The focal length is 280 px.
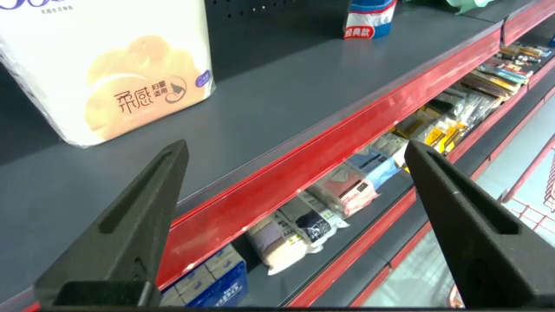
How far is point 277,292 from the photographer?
58.1 centimetres

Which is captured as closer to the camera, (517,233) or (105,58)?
(517,233)

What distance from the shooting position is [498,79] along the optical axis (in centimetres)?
107.5

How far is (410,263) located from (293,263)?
771mm

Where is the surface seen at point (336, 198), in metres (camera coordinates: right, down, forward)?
(0.146, 0.093, 0.700)

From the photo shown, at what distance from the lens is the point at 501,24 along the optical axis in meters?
0.484

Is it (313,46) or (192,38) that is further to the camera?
(313,46)

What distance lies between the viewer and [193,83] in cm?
28.3

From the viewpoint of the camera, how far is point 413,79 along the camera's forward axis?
35.0cm

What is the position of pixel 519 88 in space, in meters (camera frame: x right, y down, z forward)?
(0.915, -0.271, 1.060)

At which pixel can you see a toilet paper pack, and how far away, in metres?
(114, 70), 0.230 metres

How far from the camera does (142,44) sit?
0.759 ft

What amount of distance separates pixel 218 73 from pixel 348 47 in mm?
193

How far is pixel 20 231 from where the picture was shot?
0.196 m

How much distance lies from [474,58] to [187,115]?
0.451m

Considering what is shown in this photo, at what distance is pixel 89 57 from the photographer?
0.214m

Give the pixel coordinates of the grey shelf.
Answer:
(286, 95)

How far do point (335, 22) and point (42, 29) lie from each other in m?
0.428

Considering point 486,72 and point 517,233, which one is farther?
point 486,72
